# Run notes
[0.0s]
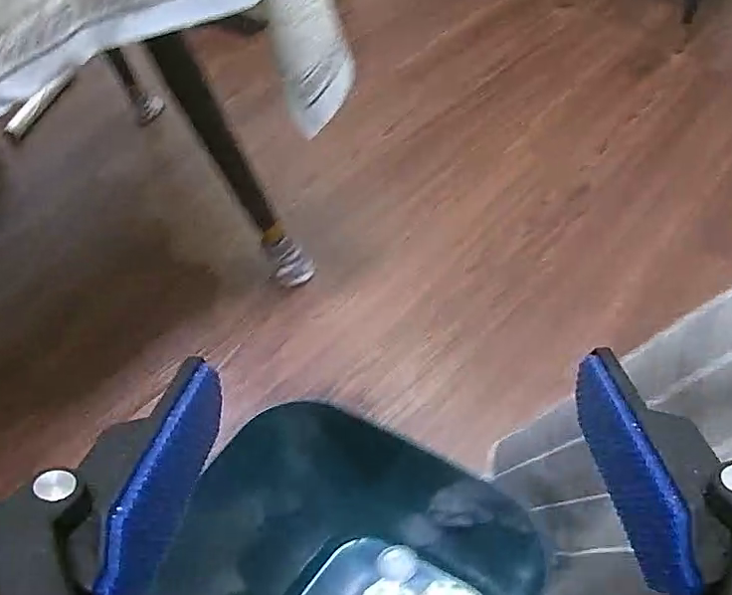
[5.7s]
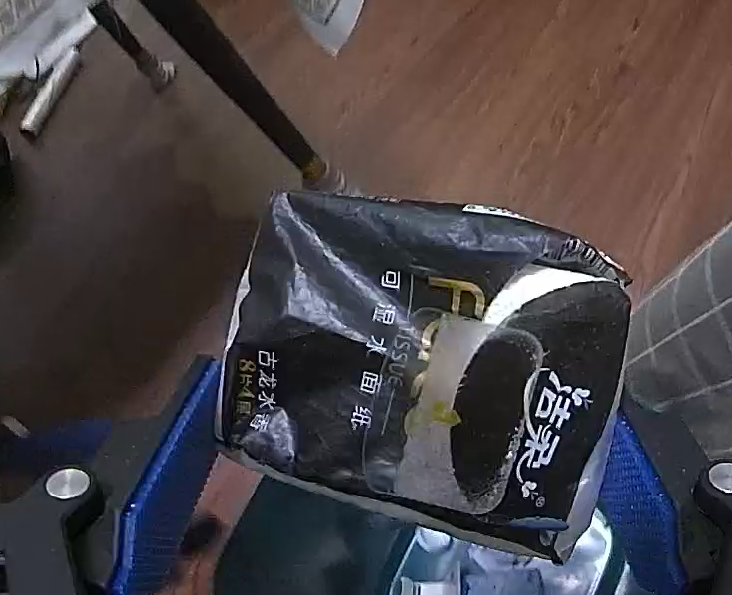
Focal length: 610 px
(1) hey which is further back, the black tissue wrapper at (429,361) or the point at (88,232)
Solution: In terms of distance to the camera, between the black tissue wrapper at (429,361) and the point at (88,232) the larger belongs to the point at (88,232).
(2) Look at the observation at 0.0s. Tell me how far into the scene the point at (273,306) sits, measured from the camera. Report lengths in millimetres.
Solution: From the lens, the point at (273,306) is about 809mm away.
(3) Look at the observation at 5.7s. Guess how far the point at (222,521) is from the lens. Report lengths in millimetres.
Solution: From the look of it, the point at (222,521) is 627mm from the camera.
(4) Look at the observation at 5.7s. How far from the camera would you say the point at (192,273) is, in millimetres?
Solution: In camera coordinates, the point at (192,273) has a depth of 808mm.
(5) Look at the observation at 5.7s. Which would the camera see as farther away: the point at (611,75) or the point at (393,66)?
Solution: Of the point at (611,75) and the point at (393,66), the one with the larger depth is the point at (393,66).
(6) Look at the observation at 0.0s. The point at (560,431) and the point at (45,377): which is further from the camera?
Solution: Between the point at (45,377) and the point at (560,431), the one that lies farther from the camera is the point at (45,377).
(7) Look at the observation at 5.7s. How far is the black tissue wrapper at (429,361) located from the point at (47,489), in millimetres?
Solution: Straight-line distance, the black tissue wrapper at (429,361) to the point at (47,489): 64mm.
